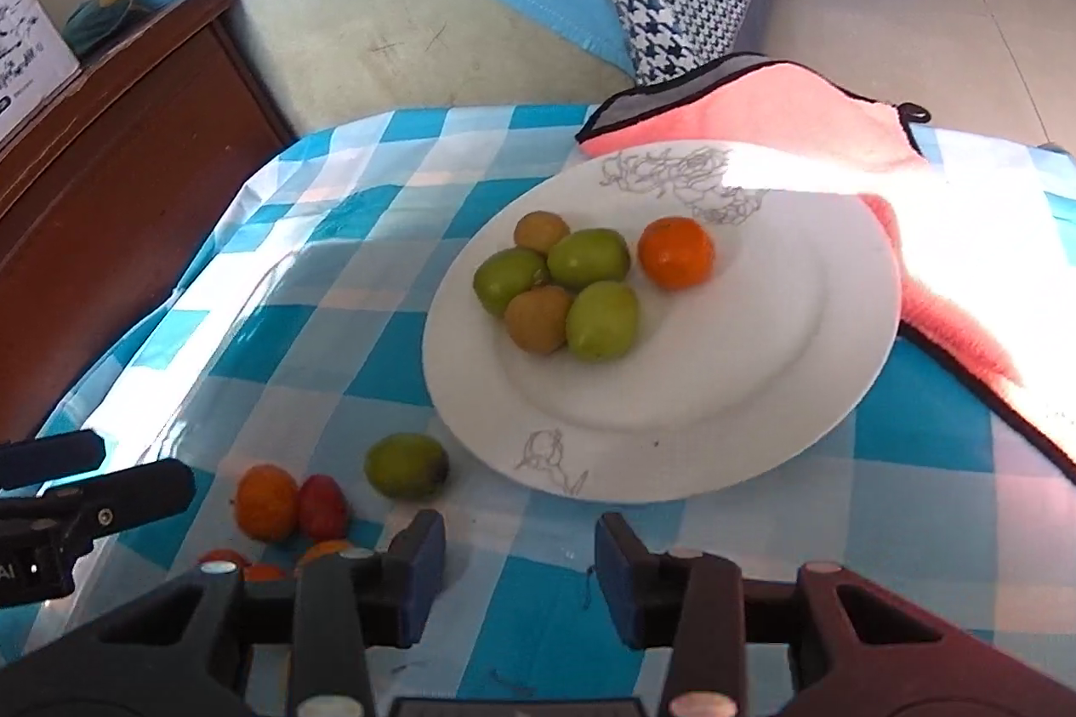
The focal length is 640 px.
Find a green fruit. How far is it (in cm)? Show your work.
Pixel: (406, 465)
Edge pixels: (406, 433), (406, 502)
Size in the image = 502 - 433 = 69 px
True size: about 2.6 cm
Depth = focal length * true size / size in the image = 640 * 2.6 / 69 = 24.1 cm
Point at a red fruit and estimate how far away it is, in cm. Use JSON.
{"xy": [322, 507], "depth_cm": 24.1}
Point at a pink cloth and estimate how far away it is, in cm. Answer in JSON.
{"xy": [948, 281], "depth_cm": 19.7}
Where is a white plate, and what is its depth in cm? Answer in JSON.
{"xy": [761, 349], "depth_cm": 22.8}
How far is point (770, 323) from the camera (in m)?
0.233
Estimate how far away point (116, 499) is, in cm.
16.5
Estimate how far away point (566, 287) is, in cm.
26.9
